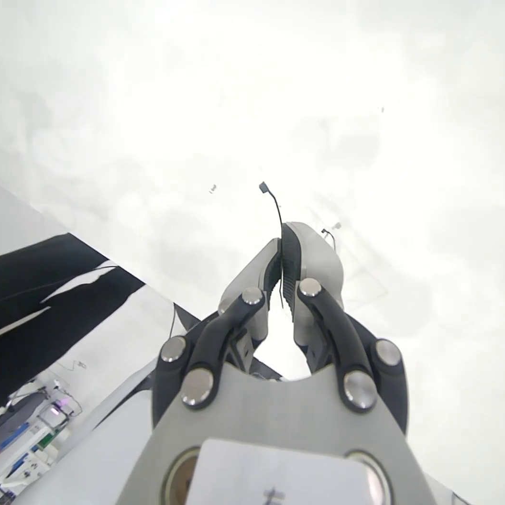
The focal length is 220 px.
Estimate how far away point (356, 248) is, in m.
0.195
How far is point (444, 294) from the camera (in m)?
0.183
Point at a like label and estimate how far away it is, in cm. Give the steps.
Pixel: (274, 471)
Edges: (194, 472), (382, 472)
Apparent size = 382 - 194 = 188 px
Real size ~ 4.0 cm
Depth = focal length * real size / apparent size = 220 * 4.0 / 188 = 4.7 cm
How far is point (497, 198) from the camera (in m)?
0.146
